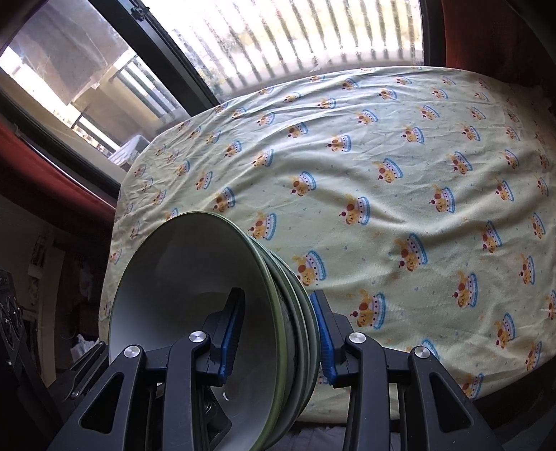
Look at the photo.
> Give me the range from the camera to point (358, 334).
7.7 cm
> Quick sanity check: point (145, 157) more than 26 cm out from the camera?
yes
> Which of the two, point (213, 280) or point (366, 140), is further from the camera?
point (366, 140)
